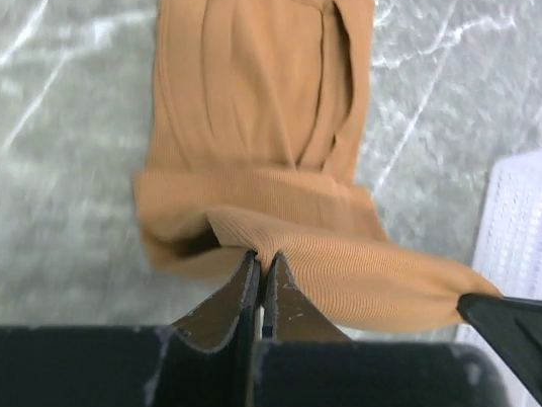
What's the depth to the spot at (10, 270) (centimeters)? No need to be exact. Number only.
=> 21
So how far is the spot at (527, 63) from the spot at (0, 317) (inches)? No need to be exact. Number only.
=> 26
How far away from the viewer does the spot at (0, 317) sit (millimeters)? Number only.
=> 207
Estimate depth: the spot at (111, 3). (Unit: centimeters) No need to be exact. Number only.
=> 22
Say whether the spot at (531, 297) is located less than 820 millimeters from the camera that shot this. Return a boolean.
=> True
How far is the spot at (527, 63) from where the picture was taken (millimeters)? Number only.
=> 555
